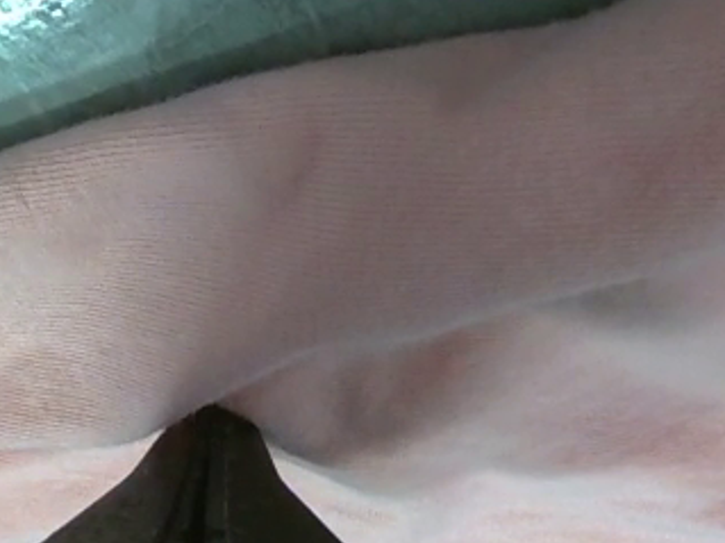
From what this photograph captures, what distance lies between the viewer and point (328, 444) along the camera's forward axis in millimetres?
140

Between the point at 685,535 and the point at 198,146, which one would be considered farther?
the point at 685,535

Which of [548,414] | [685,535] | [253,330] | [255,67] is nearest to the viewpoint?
[255,67]

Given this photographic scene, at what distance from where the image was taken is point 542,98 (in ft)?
0.292

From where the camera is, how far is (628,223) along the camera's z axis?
0.314 feet

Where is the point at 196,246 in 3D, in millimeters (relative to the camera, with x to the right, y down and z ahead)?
(-20, -3, 105)

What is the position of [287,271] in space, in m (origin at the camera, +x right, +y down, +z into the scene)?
(-0.009, 0.000, 0.107)

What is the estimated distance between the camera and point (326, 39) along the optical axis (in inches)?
3.49

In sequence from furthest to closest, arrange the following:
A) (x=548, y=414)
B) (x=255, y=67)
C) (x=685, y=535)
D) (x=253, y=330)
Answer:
(x=685, y=535) > (x=548, y=414) > (x=253, y=330) > (x=255, y=67)

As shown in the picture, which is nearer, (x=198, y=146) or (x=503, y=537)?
(x=198, y=146)

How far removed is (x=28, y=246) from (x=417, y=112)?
0.162 feet

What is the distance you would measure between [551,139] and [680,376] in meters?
0.052

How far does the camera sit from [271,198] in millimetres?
99

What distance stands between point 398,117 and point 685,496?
9.9 centimetres

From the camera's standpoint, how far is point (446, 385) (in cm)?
13.0

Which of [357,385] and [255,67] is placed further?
[357,385]

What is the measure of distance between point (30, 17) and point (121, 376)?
5.4 cm

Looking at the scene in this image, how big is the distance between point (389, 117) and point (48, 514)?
12.2 centimetres

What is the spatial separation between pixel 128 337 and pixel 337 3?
54 millimetres

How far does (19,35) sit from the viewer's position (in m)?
0.086

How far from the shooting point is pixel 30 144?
0.098 metres

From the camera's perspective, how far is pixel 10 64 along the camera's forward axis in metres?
0.089

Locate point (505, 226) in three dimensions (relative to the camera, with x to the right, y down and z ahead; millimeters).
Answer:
(15, -5, 97)
